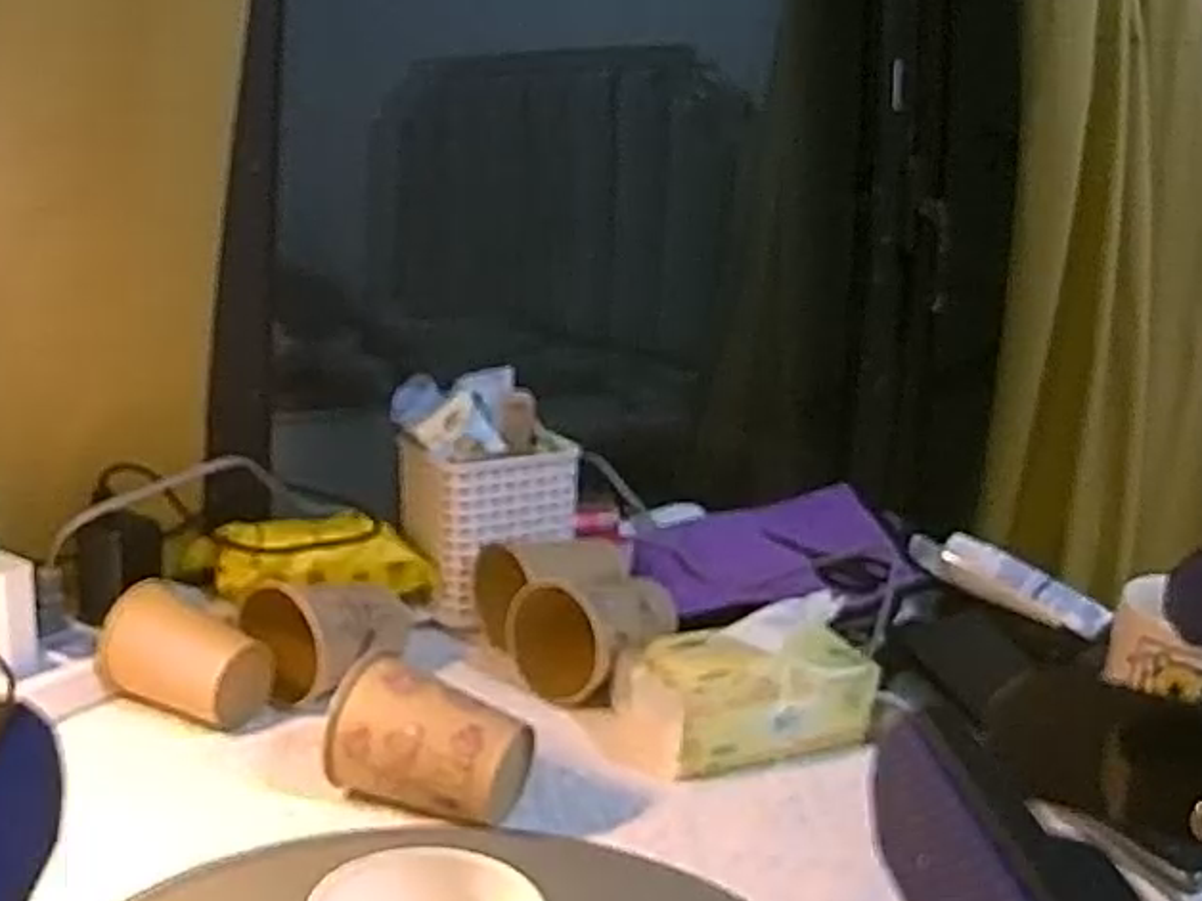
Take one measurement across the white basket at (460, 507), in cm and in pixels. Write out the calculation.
Physical size ≈ 11.1 cm
Edge pixels: (404, 532), (571, 528)
Apparent size = √((571 − 404)² + (532 − 528)²) = 167 px
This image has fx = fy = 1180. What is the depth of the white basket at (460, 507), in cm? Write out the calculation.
Depth = focal length × physical size / apparent size = 1180 × 11.1 / 167 = 78.4 cm
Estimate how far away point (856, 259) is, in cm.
129.5
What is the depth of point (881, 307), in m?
1.264
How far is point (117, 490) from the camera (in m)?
0.686
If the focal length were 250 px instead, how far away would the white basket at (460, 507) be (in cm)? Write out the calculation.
Depth = focal length × physical size / apparent size = 250 × 11.1 / 167 = 16.6 cm
